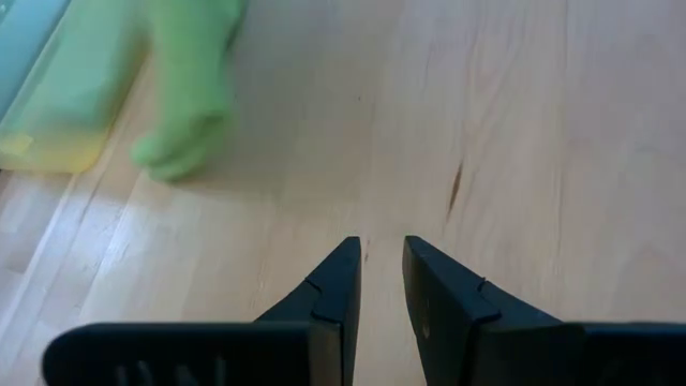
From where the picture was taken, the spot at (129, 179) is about 271mm away.
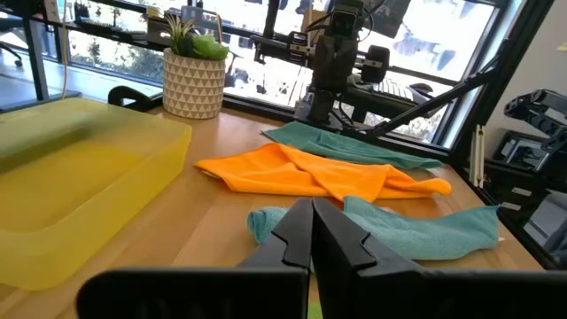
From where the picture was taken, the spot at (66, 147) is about 417mm away.
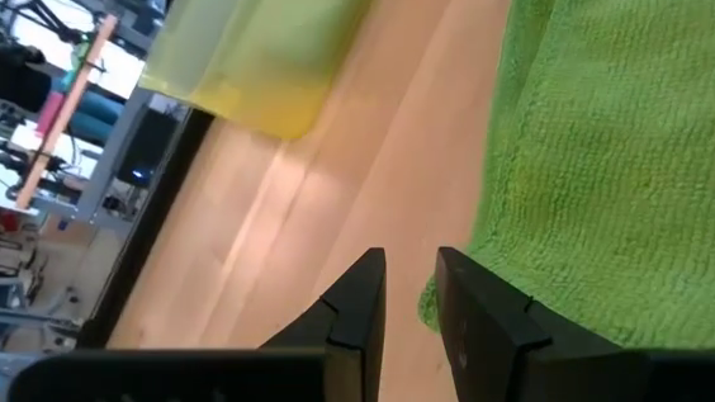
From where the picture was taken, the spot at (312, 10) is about 229mm away.
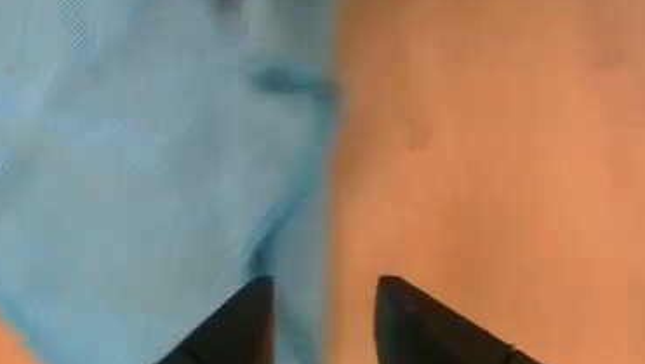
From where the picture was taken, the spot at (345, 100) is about 185mm away.
